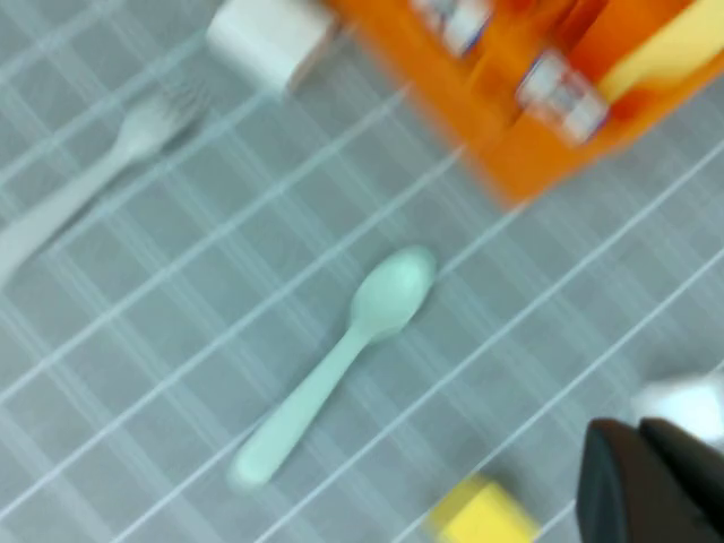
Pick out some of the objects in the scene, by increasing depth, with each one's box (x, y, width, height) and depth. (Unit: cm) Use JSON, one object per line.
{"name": "yellow object", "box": [598, 0, 126, 103], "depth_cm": 27.7}
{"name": "yellow object", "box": [428, 477, 109, 66], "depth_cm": 33.8}
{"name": "orange bin", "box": [327, 0, 397, 204], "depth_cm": 35.2}
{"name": "white block", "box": [207, 0, 128, 92], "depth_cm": 37.0}
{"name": "light green spoon", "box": [229, 247, 208, 242], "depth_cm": 38.2}

